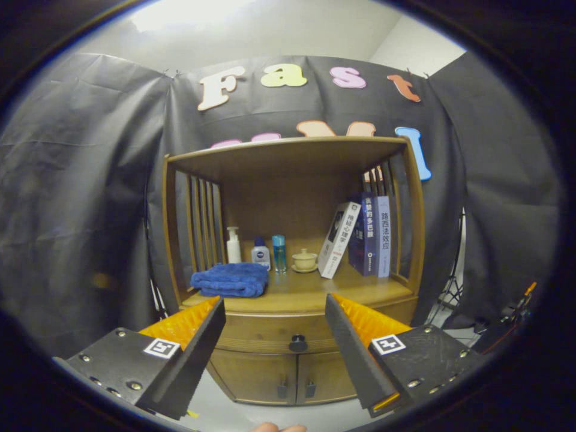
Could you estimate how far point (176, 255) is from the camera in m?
0.379

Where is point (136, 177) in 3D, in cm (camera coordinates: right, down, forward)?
(-63.8, -19.7, 63.9)

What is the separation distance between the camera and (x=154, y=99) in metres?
0.665

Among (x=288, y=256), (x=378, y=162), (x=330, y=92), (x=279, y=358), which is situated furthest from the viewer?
(x=330, y=92)

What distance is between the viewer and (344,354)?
0.081 m

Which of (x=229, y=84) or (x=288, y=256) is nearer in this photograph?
(x=288, y=256)

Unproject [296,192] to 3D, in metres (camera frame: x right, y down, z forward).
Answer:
(0.030, -0.100, 0.721)

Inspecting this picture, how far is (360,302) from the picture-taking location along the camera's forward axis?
35.7 centimetres

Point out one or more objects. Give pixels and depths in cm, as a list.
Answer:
- folded blue towel (231, 280): 42.4 cm
- countertop (308, 290): 45.6 cm
- cream lidded cup (305, 261): 59.8 cm
- round dark knob (299, 344): 31.8 cm
- white pump bottle (234, 246): 65.3 cm
- wooden cabinet (302, 180): 72.0 cm

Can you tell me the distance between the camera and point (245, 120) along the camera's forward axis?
0.794 m

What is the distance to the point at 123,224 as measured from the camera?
586mm

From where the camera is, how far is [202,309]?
110 mm

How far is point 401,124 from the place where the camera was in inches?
30.55

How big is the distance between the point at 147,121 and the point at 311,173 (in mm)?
826

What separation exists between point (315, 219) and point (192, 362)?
67.6cm

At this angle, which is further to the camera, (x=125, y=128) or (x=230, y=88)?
(x=230, y=88)

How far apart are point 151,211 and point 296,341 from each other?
0.793 meters

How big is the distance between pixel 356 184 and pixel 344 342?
697 mm
